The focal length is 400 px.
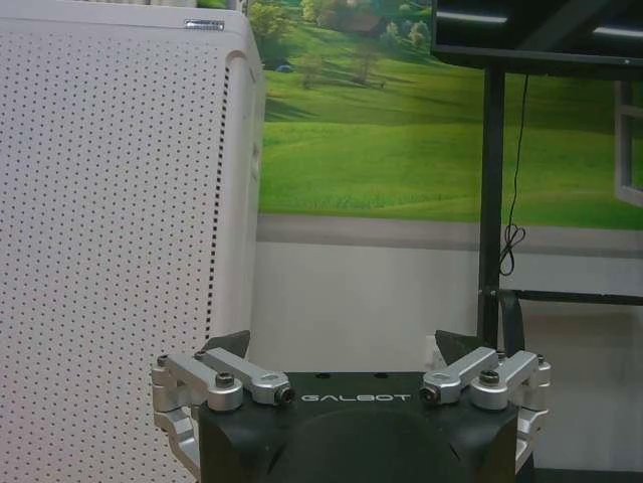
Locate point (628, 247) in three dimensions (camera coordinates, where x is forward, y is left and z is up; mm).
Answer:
(1165, -910, 2)

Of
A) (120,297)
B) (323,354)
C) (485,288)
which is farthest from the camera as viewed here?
(323,354)

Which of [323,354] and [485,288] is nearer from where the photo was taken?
[485,288]

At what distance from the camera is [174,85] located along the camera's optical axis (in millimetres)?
674

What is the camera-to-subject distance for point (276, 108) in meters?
1.197

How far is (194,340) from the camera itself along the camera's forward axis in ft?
2.129

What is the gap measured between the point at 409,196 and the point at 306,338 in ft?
1.695

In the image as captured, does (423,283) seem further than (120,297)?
Yes

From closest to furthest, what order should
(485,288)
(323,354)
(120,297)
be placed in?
(120,297) → (485,288) → (323,354)

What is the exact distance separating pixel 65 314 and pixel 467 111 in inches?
45.02

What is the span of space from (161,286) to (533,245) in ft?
3.393

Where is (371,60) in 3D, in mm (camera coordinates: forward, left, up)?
(1202, -150, 568)

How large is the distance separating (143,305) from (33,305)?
7.17 inches

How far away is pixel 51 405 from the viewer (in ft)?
2.105

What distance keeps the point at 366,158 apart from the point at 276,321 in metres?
0.551

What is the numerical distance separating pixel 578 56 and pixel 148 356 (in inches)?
44.93

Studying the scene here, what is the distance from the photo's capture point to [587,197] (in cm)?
117.3

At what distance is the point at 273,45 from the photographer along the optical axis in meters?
1.209

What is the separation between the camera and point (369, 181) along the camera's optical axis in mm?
1182

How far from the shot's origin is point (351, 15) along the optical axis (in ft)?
3.974

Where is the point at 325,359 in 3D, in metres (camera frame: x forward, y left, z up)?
(1.156, -0.008, -0.327)

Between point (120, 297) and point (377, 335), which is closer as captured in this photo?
point (120, 297)

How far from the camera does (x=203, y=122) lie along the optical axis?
2.201 ft
